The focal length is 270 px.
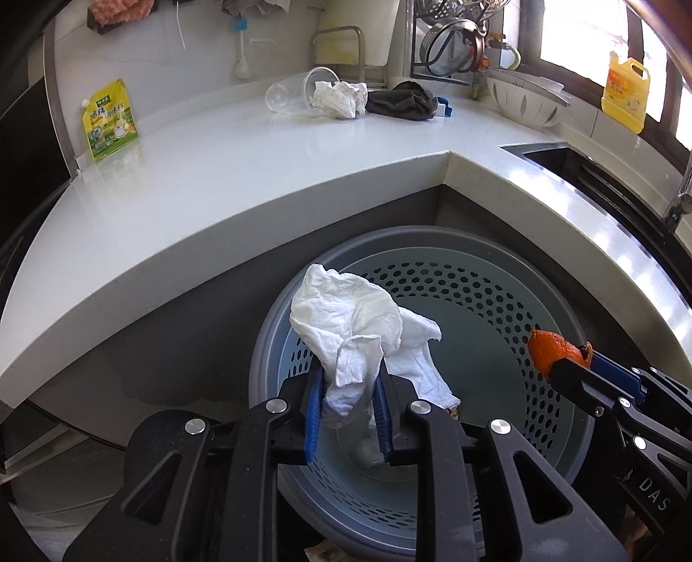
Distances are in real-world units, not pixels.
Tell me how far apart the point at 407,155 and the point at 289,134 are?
0.413ft

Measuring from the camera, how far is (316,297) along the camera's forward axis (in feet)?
0.336

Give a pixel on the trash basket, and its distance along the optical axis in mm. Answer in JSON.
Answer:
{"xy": [475, 331], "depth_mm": 282}

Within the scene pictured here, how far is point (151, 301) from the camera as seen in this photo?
0.132 m

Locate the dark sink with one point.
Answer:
(575, 162)

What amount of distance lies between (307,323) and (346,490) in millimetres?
166

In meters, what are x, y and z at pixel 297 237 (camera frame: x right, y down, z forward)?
(-0.033, -0.035, 0.178)

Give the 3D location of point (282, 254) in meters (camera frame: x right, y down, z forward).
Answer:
(-0.046, -0.025, 0.186)

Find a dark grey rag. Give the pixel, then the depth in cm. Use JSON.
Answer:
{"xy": [400, 104], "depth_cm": 26.5}

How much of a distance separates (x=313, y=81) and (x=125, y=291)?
0.308 metres

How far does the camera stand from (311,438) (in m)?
0.071

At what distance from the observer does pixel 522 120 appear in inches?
15.38

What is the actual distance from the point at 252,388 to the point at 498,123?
0.534 meters

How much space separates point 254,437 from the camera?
0.063 m

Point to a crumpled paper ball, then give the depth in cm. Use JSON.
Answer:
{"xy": [340, 100], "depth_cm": 24.2}

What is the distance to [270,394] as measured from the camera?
5.87 inches

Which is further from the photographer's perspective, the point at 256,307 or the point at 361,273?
the point at 361,273

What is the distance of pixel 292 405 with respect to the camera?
0.083 m

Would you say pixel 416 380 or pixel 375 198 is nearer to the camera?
pixel 416 380

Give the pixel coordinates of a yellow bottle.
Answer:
(625, 95)

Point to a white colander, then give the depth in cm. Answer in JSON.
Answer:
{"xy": [530, 102], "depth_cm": 33.1}

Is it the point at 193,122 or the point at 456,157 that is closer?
the point at 456,157

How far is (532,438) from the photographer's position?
0.571ft
